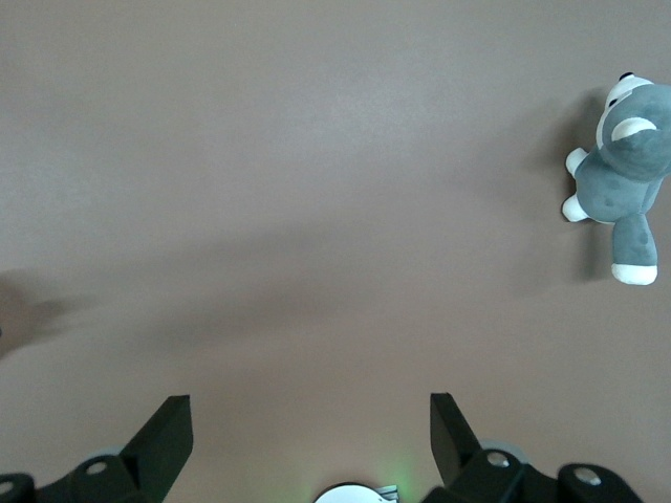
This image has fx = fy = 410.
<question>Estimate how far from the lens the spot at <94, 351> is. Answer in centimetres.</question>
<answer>64.8 centimetres</answer>
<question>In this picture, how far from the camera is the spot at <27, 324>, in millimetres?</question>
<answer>632 millimetres</answer>
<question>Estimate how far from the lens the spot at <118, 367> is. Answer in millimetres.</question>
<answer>656 millimetres</answer>
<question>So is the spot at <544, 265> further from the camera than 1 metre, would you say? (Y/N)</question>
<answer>N</answer>
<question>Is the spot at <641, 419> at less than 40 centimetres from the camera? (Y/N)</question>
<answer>N</answer>
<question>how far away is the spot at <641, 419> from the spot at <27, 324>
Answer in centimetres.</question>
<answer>105.9 centimetres</answer>
